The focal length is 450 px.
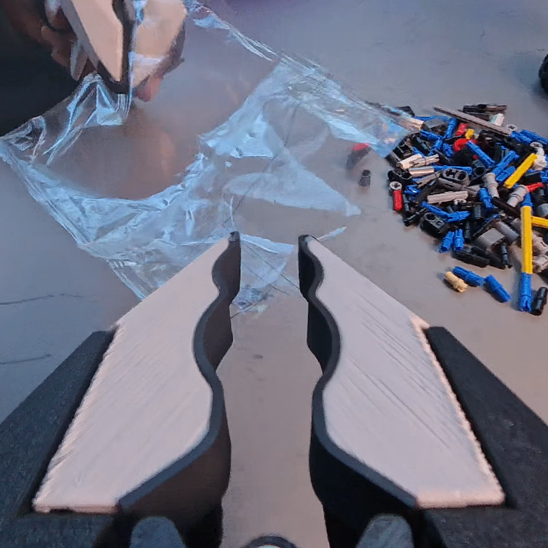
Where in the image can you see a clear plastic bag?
[179, 168]

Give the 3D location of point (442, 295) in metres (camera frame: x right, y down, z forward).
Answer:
(0.088, 0.012, 0.233)

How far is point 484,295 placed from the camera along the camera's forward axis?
0.761 ft

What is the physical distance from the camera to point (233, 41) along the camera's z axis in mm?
200

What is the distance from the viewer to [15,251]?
10.33 inches

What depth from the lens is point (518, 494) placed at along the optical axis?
63mm

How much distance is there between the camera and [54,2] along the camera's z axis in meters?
0.259

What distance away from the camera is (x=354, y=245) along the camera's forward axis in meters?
0.257

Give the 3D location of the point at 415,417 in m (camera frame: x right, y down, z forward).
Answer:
(0.024, 0.024, 0.075)

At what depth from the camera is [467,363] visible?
86 millimetres

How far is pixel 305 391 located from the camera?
20.4 centimetres

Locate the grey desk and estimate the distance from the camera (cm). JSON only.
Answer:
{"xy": [404, 29], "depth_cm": 41.1}
